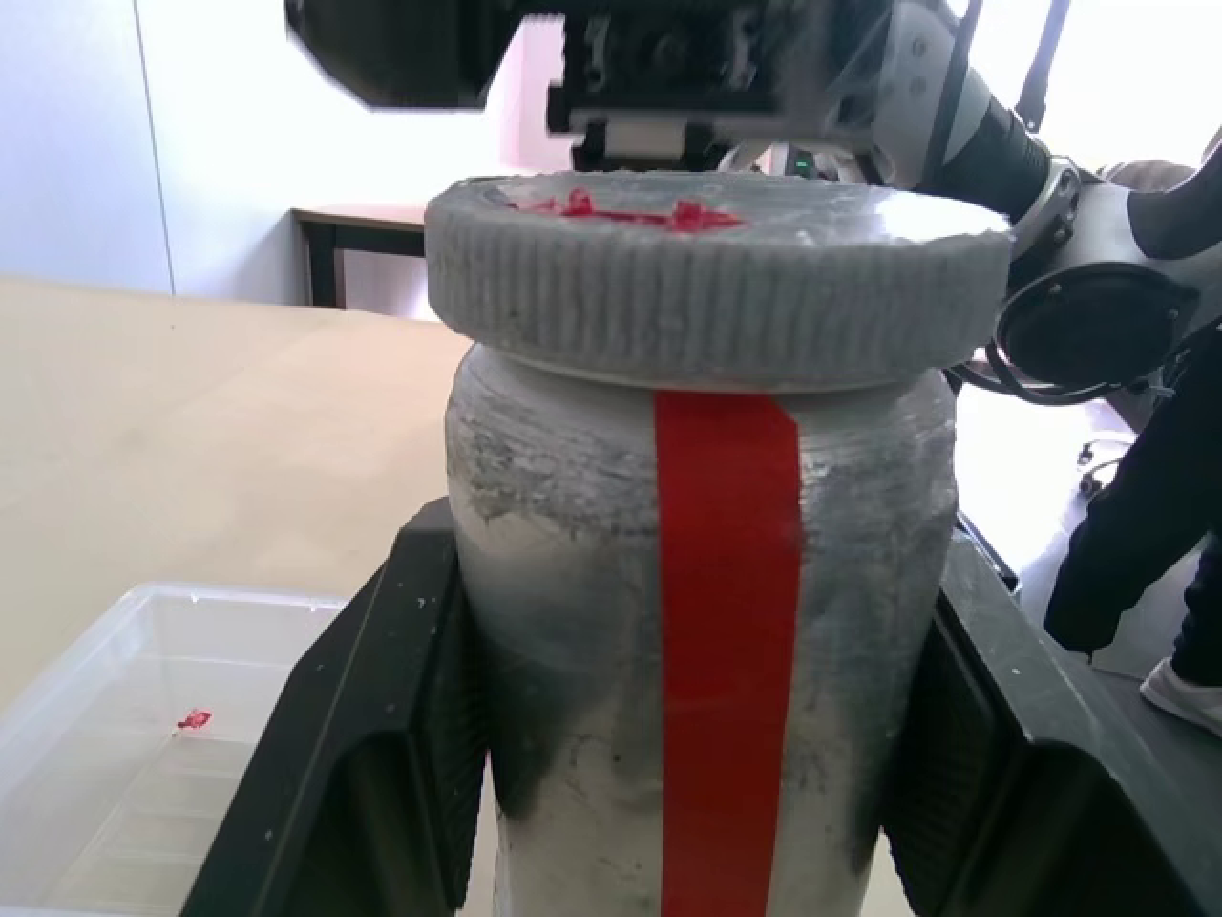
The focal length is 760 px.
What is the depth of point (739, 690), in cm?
5.9
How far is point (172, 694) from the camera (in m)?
0.23
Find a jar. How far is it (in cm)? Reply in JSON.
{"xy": [707, 633], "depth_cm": 5.7}
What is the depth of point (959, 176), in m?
0.29
